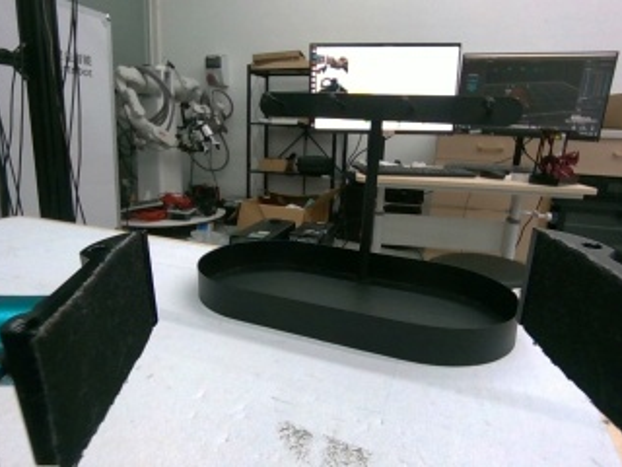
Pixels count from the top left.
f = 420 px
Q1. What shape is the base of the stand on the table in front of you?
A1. An elongated oval with rounded ends

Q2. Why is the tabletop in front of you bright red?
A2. It isn't red; it's white.

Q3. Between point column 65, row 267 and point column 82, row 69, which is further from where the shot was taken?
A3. Point column 82, row 69

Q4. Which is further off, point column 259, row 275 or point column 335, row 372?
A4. Point column 259, row 275

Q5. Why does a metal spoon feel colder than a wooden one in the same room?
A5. Metal conducts heat away from your hand faster than wood does.

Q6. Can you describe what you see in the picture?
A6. A black tray-like stand with an upright post and crossbar sits on a white table between two dark gripper fingers, with a robot arm, shelves and two monitors in the background.

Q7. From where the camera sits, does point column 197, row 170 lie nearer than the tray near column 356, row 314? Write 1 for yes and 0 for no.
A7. 0

